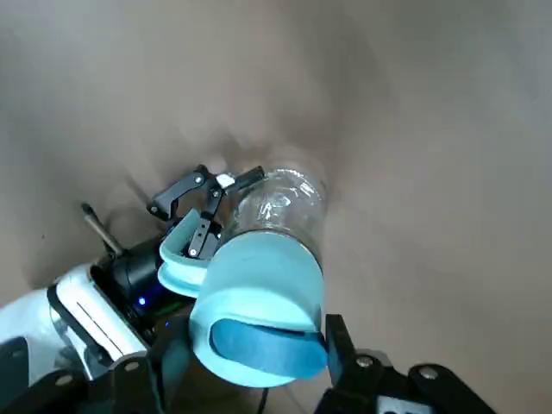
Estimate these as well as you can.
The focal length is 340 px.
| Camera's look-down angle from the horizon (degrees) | 74° |
